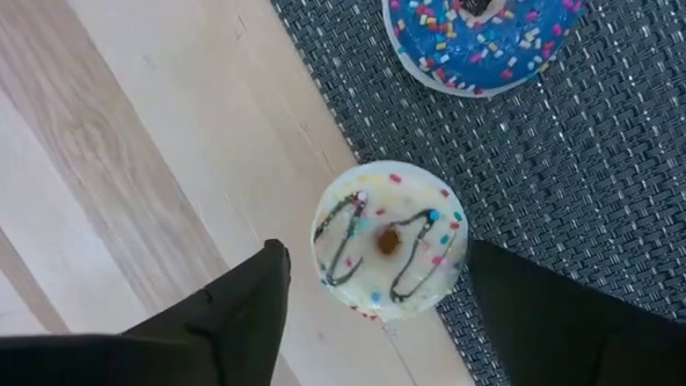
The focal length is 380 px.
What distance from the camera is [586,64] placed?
104mm

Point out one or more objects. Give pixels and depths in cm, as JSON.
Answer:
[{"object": "tiny cream donut", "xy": [388, 240], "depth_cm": 11.2}, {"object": "tiny blue sprinkled donut", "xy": [483, 26], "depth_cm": 9.3}]

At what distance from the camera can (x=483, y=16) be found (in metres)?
0.10

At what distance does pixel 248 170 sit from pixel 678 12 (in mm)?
133

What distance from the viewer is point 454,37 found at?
9.3 cm

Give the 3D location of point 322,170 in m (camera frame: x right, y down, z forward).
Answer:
(-0.007, -0.007, 0.128)

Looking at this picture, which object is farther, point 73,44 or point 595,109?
point 73,44

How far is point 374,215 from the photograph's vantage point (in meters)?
0.11

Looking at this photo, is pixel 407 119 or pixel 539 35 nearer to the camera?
pixel 539 35

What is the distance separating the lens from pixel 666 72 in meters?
0.10

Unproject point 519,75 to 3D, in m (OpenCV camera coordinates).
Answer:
(0.045, -0.029, 0.094)

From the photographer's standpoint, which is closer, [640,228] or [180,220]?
[640,228]

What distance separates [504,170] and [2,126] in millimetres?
192

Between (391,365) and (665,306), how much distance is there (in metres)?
0.09

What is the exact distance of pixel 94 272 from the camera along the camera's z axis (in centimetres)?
15.9

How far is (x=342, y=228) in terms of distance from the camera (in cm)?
11.2

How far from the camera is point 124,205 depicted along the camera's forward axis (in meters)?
0.15

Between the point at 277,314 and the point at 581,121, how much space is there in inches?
3.92
